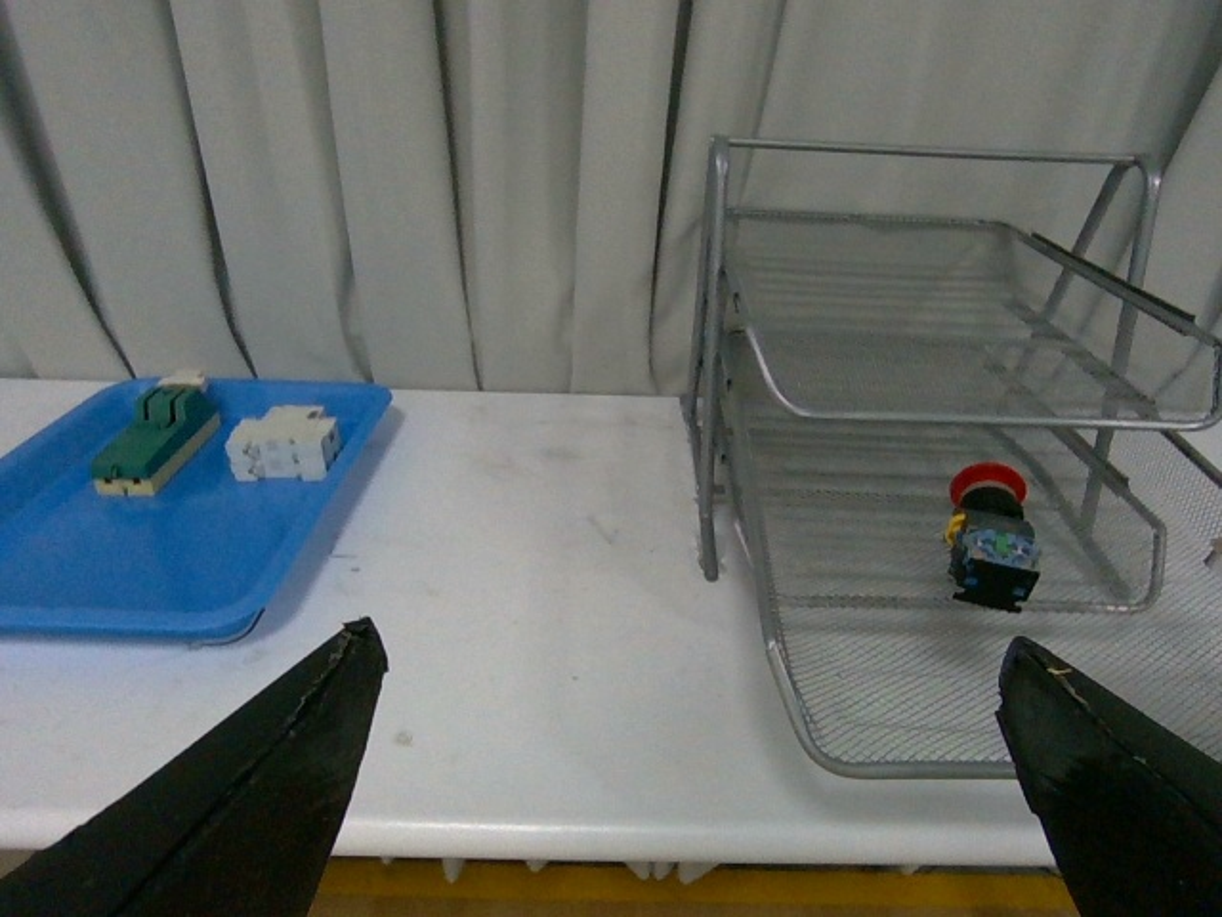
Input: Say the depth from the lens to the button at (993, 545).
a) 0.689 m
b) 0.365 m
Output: b) 0.365 m
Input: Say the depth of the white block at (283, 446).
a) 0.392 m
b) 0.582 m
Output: b) 0.582 m
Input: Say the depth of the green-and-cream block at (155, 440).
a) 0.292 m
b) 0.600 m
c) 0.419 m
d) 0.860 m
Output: b) 0.600 m
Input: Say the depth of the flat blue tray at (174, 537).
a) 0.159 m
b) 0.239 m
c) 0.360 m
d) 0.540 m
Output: d) 0.540 m
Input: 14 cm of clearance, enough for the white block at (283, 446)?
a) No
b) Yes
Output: b) Yes
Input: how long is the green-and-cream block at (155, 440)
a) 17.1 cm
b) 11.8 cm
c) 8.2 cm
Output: b) 11.8 cm
